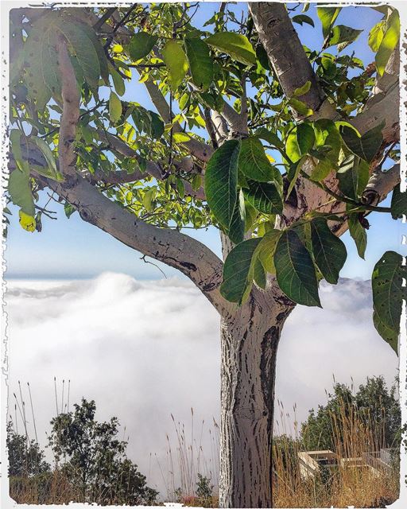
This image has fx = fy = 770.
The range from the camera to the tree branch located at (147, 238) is 9.7 ft.
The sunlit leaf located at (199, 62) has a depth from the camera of 6.0 ft.
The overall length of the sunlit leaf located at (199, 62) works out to 0.4 ft.
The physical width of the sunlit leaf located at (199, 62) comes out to 0.2 ft.
